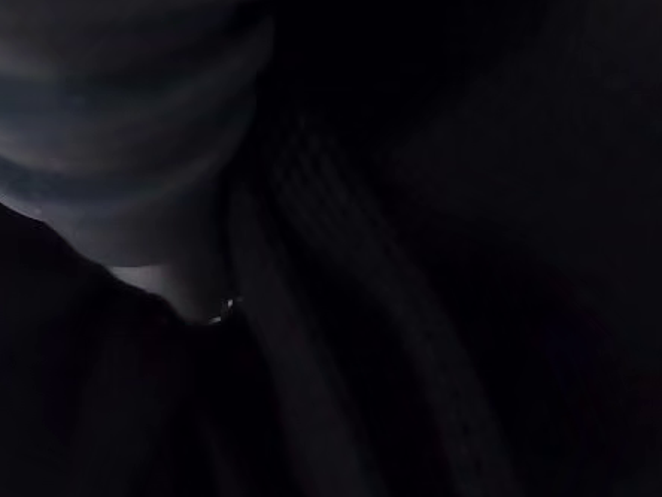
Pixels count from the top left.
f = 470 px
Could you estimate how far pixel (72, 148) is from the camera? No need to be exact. About 6cm.
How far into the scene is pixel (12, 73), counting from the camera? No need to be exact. About 5cm.
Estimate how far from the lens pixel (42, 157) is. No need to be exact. About 6cm.
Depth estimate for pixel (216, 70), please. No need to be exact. About 6cm.
